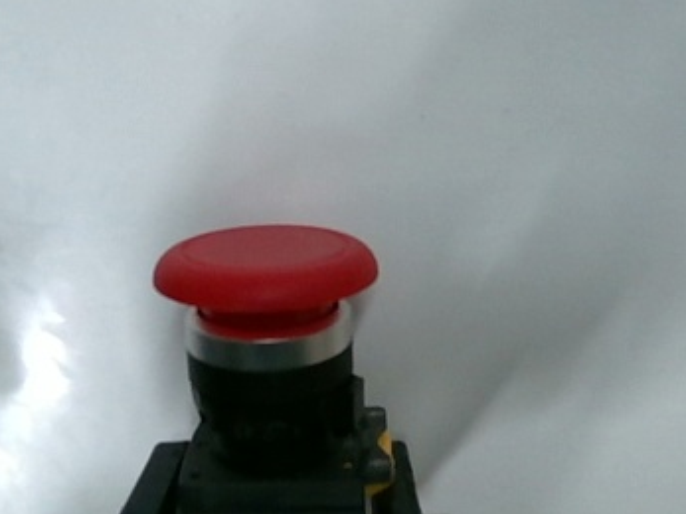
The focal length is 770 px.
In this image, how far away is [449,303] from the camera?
0.192 m

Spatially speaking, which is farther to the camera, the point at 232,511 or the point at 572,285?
the point at 572,285

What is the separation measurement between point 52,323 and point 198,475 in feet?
0.265

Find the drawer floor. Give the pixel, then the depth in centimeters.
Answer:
[524, 24], 17.1 centimeters

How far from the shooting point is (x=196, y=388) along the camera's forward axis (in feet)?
0.456

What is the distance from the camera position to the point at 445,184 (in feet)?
0.601

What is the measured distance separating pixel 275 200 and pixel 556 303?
0.243ft

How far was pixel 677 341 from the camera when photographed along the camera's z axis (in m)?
0.195

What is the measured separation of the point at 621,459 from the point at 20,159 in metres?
0.171

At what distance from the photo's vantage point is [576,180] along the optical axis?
7.18 inches

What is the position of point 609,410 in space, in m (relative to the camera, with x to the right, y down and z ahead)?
(0.069, 0.039, 0.201)

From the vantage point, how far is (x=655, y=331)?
0.194m

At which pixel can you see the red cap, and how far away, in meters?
[267,271], 0.132 meters

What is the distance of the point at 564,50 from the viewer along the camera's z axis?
0.567 ft

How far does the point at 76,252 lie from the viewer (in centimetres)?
19.0

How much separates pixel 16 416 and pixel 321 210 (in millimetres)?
99

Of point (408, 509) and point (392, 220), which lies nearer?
point (408, 509)

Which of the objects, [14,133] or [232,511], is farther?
[14,133]

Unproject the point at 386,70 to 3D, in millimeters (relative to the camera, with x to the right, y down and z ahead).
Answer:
(10, -43, 175)
